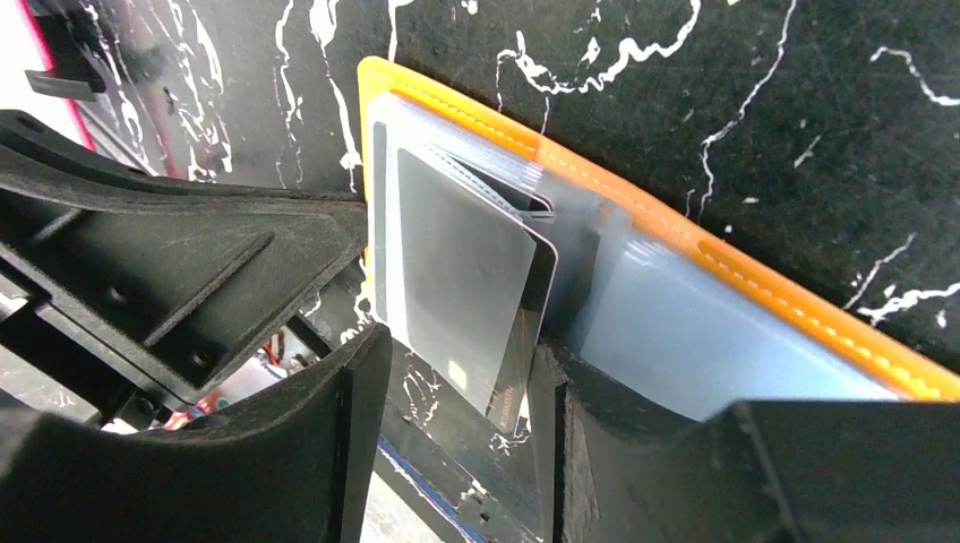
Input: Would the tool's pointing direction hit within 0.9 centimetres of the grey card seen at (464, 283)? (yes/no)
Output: no
